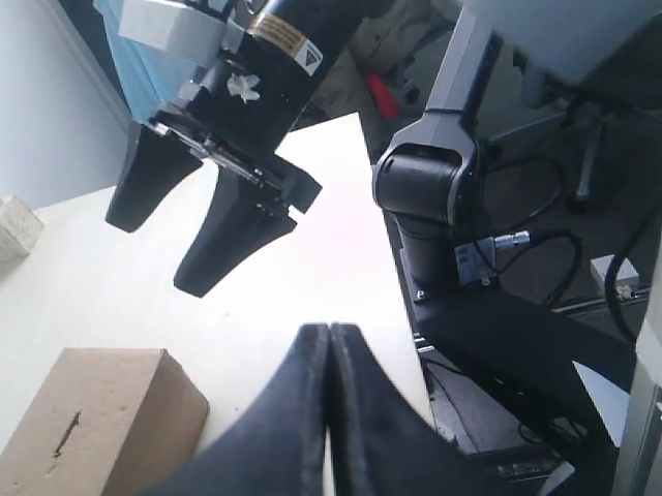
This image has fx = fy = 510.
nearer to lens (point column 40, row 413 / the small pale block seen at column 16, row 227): point column 40, row 413
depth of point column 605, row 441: 46.5 cm
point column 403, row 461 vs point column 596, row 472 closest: point column 403, row 461
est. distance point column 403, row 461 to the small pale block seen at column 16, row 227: 101.3 cm
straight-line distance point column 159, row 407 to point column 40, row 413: 11.7 cm
